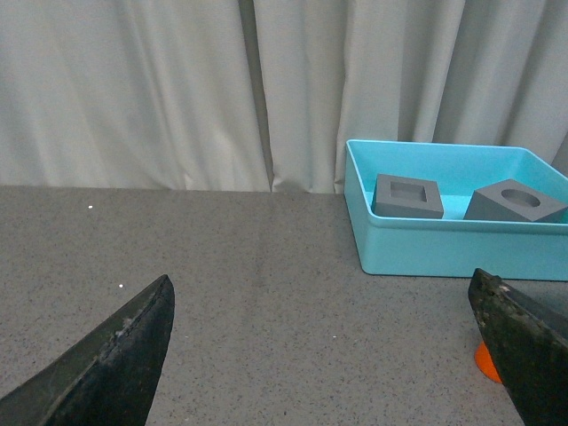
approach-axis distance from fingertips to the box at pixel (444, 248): 30 cm
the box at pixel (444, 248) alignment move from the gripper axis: Right by 20 cm / down by 19 cm
